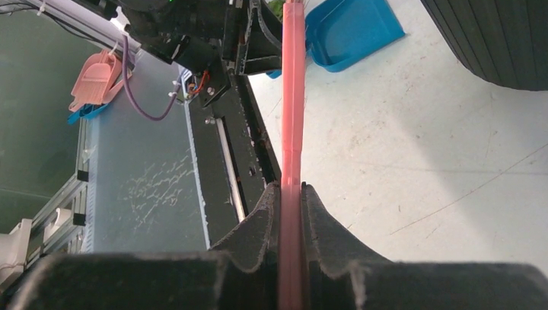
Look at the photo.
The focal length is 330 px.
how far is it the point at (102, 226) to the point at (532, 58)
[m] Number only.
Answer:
0.77
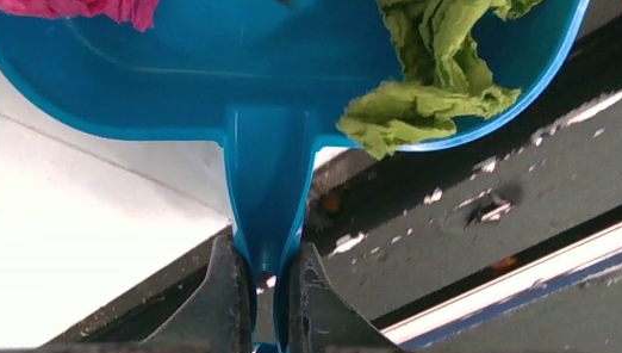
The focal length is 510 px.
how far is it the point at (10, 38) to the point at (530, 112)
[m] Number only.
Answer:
0.13
